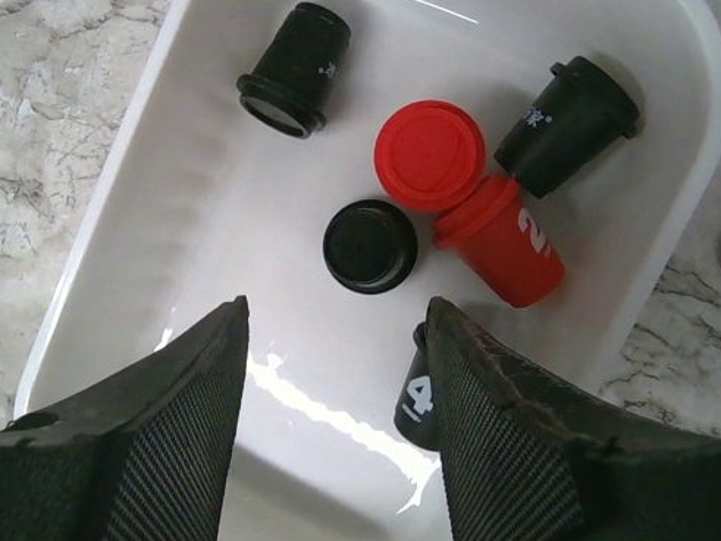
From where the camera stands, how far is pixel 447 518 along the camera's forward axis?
0.236 metres

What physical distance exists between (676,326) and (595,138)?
8.2 cm

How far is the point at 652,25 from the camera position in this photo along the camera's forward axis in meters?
0.166

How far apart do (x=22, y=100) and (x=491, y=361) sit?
250 millimetres

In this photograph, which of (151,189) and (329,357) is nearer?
(151,189)

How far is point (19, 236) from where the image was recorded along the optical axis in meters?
0.259

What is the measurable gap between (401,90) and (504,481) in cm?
17.4

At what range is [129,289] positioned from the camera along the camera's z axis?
0.222m

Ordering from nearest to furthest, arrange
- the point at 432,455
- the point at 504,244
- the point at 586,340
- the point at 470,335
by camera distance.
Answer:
the point at 470,335, the point at 586,340, the point at 504,244, the point at 432,455

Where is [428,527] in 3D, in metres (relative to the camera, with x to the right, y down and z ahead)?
(0.027, 0.104, 0.238)

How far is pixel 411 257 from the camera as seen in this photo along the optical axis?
0.211m

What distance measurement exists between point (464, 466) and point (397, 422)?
0.378ft

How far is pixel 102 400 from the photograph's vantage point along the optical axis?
0.083 meters

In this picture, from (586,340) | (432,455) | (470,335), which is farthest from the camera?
(432,455)

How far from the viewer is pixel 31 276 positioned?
260mm

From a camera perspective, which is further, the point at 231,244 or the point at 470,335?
the point at 231,244

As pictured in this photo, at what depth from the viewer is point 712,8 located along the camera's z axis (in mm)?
206

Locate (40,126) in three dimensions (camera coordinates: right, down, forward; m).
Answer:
(-0.145, -0.065, 0.252)

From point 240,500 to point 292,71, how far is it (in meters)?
0.179

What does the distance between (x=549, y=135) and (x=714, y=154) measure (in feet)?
0.168

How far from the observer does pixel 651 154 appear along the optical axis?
0.186 m

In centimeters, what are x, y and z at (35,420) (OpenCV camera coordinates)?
(-4.2, 1.9, 7.4)
